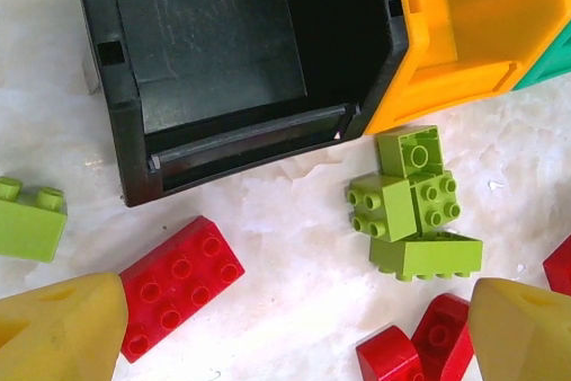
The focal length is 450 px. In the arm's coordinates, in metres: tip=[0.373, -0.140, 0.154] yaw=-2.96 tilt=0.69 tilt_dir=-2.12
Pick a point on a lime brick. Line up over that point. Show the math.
Lime brick: pixel (11, 222)
Spot straight below the gripper: (157, 215)
Gap right in the image ≈ -0.059 m
Gap up in the image ≈ 0.005 m
Image right, in the arm's axes = (cos(yaw), sin(yaw)) = (cos(-2.96), sin(-2.96)) = (-0.984, -0.181)
Image up, in the arm's axes = (-sin(yaw), cos(yaw)) = (0.181, -0.984)
Move = gap right × image right + gap up × image up = -0.059 × (-0.984, -0.181) + 0.005 × (0.181, -0.984) = (0.059, 0.006) m
Target = tip + move = (0.373, -0.140) + (0.059, 0.006) = (0.432, -0.134) m
Length of the move = √(0.059² + 0.006²) = 0.059 m
Already lined up (within 0.02 m)? 0.059 ≥ 0.02, so no
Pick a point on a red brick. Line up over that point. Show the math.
Red brick: pixel (178, 286)
Spot straight below the gripper: (157, 215)
Gap right in the image ≈ 0.007 m
Gap up in the image ≈ -0.031 m
Image right, in the arm's axes = (cos(yaw), sin(yaw)) = (cos(-2.96), sin(-2.96)) = (-0.984, -0.181)
Image up, in the arm's axes = (-sin(yaw), cos(yaw)) = (0.181, -0.984)
Move = gap right × image right + gap up × image up = 0.007 × (-0.984, -0.181) + (-0.031) × (0.181, -0.984) = (-0.012, 0.029) m
Target = tip + move = (0.373, -0.140) + (-0.012, 0.029) = (0.361, -0.111) m
Length of the move = √((-0.012)² + 0.029²) = 0.031 m
Already lined up (within 0.02 m)? 0.031 ≥ 0.02, so no
